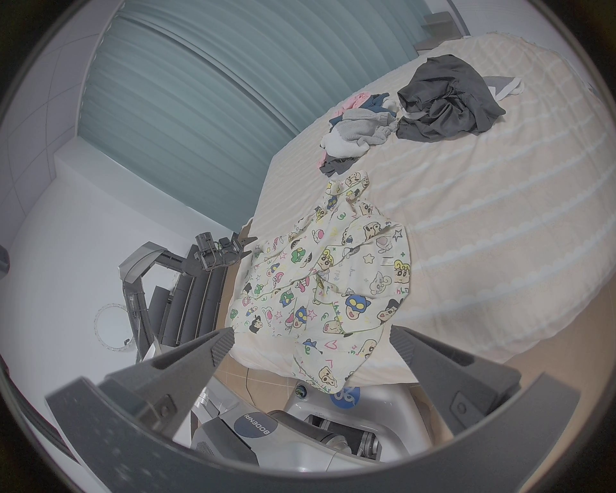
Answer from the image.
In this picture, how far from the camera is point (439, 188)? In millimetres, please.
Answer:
Estimated at 274mm.
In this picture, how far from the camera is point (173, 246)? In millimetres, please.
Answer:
Estimated at 1617mm.
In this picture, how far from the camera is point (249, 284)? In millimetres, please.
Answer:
Estimated at 575mm.
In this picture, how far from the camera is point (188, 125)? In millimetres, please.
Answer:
Estimated at 1143mm.
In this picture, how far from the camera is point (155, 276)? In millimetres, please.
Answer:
Estimated at 1397mm.
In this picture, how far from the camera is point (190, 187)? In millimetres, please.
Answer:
Estimated at 1704mm.
